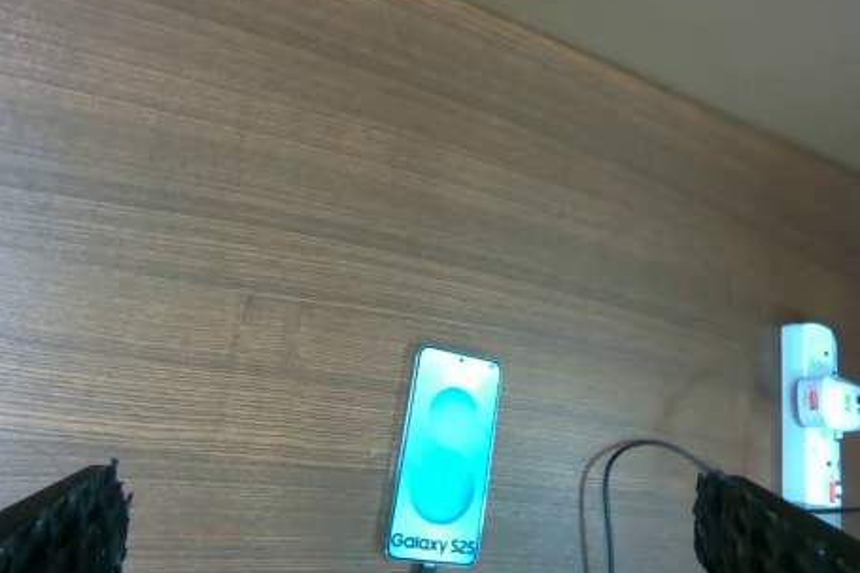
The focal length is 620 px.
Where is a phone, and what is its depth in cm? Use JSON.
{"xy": [435, 520], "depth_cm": 42.3}
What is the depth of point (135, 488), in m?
0.355
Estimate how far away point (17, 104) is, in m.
0.364
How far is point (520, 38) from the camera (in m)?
0.543
